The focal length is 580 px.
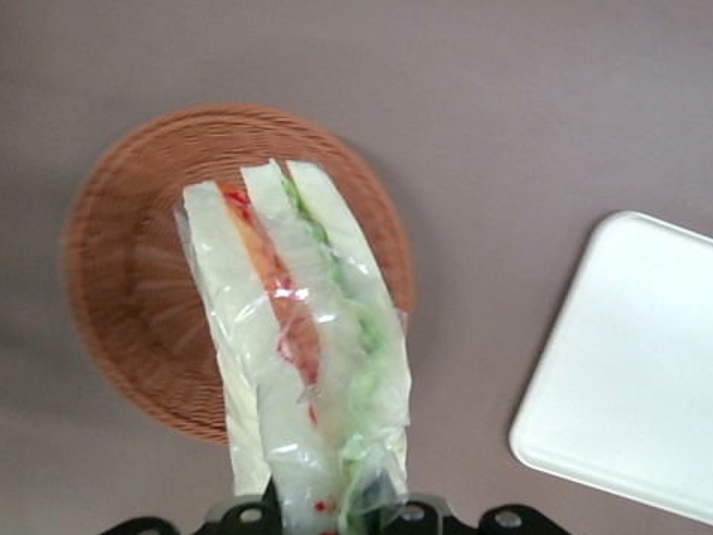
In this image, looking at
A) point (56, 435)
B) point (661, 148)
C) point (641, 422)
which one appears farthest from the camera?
point (56, 435)

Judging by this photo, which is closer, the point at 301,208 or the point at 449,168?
the point at 301,208

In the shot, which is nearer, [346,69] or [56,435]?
[346,69]

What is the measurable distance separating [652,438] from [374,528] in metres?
0.532

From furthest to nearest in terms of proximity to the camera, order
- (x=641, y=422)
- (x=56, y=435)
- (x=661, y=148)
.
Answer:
(x=56, y=435) → (x=641, y=422) → (x=661, y=148)

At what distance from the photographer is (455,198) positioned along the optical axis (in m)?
0.517

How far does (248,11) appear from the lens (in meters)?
0.501

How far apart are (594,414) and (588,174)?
0.232 m

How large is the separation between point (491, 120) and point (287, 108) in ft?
0.584

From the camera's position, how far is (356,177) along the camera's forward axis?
1.546 feet

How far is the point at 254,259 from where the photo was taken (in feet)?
0.557

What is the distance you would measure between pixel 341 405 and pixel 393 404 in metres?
0.014

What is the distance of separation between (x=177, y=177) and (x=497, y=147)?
283 mm

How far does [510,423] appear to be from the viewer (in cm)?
55.8

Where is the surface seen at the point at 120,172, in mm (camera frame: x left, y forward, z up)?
(193, 494, 78)

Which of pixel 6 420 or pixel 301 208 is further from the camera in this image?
pixel 6 420

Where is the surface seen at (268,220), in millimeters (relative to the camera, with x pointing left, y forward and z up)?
(26, 177, 14)

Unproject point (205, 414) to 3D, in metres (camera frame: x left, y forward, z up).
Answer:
(0.135, 0.534, -0.133)

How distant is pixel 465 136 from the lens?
505mm

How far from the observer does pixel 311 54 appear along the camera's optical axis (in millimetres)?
503

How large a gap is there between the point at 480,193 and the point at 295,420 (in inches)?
15.89

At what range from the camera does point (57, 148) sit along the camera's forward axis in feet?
1.773

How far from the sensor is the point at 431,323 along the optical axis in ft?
1.783
